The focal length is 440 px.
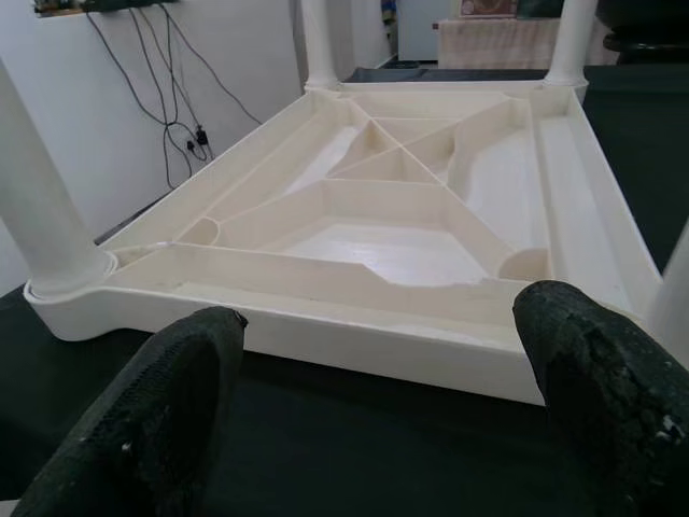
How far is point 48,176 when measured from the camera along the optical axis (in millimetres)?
271

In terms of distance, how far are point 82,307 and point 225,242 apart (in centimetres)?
9.8

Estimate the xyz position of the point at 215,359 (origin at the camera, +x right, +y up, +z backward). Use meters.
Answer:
(-0.025, -0.020, -0.084)

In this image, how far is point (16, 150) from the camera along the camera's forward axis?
254 mm

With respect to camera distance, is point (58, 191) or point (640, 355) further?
point (58, 191)

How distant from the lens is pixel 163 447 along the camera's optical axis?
66 millimetres

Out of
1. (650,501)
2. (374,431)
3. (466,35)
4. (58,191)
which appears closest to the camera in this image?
(650,501)

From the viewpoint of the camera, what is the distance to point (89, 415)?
63 millimetres

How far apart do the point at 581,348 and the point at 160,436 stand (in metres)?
0.069

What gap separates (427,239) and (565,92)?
0.308 meters

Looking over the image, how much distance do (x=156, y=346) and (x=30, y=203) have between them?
0.833 ft

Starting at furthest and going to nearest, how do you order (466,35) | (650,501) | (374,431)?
(466,35) → (374,431) → (650,501)

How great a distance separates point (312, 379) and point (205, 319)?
144 millimetres

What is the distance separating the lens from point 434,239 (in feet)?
0.967

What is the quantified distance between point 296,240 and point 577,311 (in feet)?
0.817

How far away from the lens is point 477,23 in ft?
4.044

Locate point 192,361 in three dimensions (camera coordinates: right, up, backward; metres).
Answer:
(-0.026, -0.018, -0.075)

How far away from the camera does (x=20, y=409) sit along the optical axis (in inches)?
9.42

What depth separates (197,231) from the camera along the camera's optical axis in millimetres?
308

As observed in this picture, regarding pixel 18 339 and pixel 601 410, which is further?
pixel 18 339

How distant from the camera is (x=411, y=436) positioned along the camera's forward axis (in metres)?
0.194

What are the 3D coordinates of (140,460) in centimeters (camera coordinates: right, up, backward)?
(-2.9, -3.0, -6.2)

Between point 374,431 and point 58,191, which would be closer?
point 374,431
